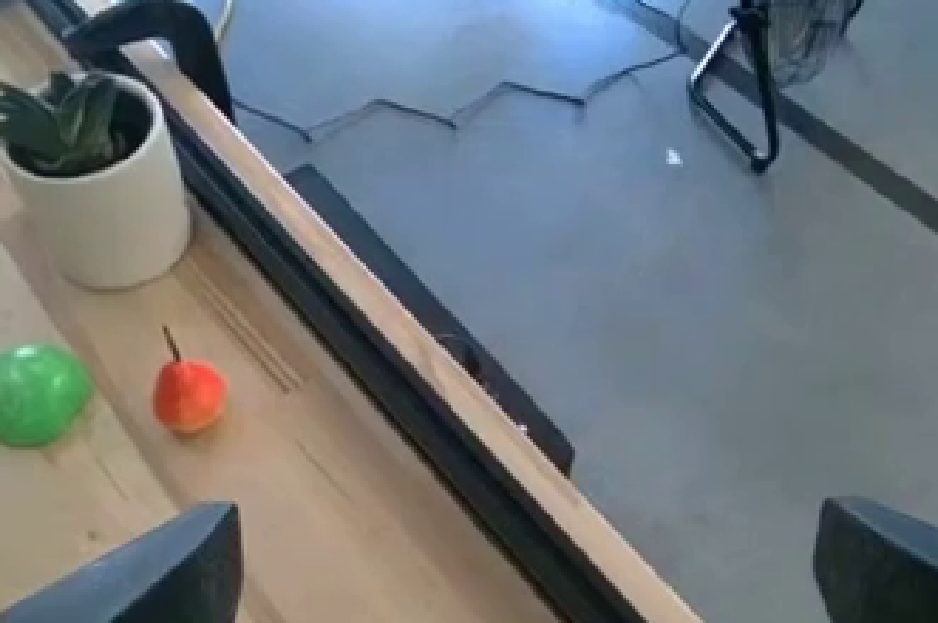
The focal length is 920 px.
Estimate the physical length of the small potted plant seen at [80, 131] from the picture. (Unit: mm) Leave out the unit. 101
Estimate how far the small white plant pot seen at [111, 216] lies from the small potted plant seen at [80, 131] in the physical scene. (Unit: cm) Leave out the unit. 4.0
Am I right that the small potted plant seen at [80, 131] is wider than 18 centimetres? no
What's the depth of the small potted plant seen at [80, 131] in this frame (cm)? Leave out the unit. 41.4
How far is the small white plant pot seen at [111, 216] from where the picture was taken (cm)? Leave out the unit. 42.1
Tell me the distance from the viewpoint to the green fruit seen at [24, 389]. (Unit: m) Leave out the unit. 0.400
